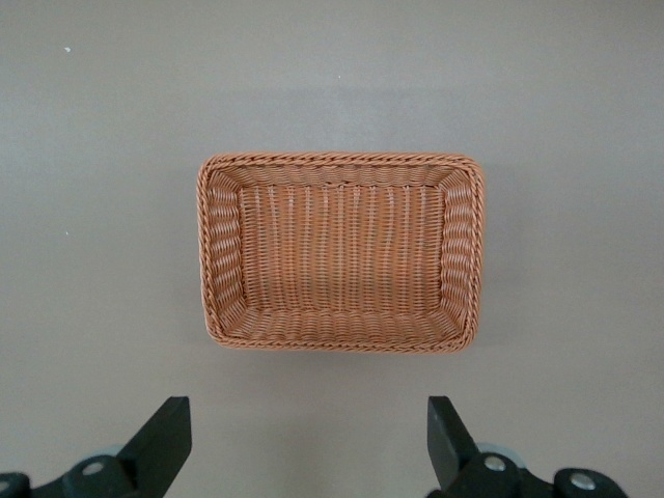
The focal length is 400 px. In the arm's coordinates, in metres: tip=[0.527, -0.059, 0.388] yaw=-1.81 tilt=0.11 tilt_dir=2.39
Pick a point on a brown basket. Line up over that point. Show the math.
Brown basket: at (347, 251)
Going straight down, the gripper lands at: (343, 246)
Offset right in the picture ≈ 0.005 m
Offset up in the picture ≈ -0.008 m
Picture right, in the arm's axes = (cos(yaw), sin(yaw)) = (cos(-1.81), sin(-1.81)) = (-0.237, -0.972)
Picture up, in the arm's axes = (-sin(yaw), cos(yaw)) = (0.972, -0.237)
Move = offset right × picture right + offset up × picture up = 0.005 × (-0.237, -0.972) + (-0.008) × (0.972, -0.237) = (-0.009, -0.003) m
Goal = tip + move = (0.527, -0.059) + (-0.009, -0.003) = (0.518, -0.062) m
Distance to move = √((-0.009)² + (-0.003)²) = 0.009 m
Lined up to begin with (within 0.02 m)? 0.009 < 0.02, so yes
